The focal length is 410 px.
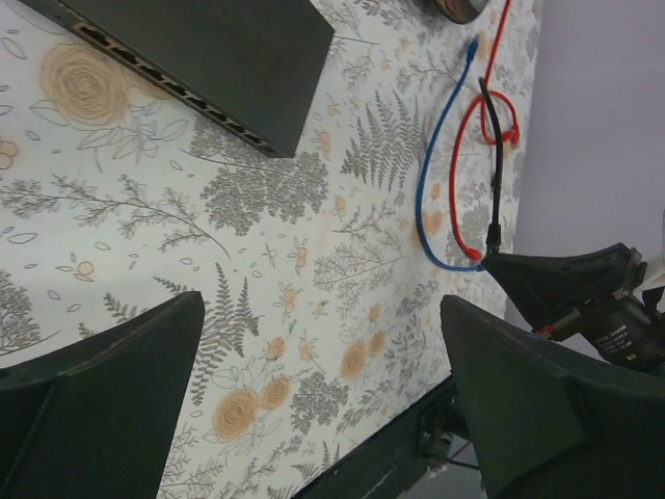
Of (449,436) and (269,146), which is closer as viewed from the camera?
(269,146)

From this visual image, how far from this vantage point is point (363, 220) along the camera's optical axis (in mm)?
392

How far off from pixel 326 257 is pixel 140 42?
21.6cm

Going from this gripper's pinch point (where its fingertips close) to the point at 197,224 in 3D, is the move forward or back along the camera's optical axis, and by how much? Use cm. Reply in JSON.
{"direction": "forward", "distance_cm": 11.0}

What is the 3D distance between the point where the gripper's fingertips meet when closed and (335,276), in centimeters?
22.4

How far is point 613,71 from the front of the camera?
668mm

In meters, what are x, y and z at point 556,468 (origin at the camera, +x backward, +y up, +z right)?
(-0.076, -0.040, 0.044)

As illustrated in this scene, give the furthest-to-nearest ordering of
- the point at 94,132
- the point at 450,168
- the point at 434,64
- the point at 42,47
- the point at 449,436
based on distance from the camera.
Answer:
the point at 449,436 → the point at 450,168 → the point at 434,64 → the point at 94,132 → the point at 42,47

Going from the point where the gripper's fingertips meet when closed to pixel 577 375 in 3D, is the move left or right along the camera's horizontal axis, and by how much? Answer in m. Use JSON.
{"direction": "right", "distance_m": 0.048}

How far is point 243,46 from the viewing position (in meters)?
0.236

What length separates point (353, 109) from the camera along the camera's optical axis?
1.167 ft

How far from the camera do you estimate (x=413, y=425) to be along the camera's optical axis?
552mm

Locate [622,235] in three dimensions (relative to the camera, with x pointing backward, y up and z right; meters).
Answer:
(-0.685, 0.030, 0.508)

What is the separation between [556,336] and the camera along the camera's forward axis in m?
0.379

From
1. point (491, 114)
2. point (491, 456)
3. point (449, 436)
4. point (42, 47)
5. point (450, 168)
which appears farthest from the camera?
point (449, 436)

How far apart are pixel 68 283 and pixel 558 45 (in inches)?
32.95

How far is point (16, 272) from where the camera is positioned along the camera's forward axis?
19.1 cm

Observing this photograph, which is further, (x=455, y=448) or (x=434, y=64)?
(x=455, y=448)

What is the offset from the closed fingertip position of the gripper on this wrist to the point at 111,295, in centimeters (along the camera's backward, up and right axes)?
(-7.6, -0.6, -11.7)

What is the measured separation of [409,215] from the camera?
45.7 centimetres

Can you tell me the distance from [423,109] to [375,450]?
1.302 ft

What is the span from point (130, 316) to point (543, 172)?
755 millimetres

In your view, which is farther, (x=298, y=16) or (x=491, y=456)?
(x=298, y=16)

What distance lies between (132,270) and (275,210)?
0.113 metres

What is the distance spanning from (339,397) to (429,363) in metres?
0.199

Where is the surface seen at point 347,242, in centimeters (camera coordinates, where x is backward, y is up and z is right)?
(-37.9, 1.0, 2.1)

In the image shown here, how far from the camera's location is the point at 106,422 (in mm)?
85
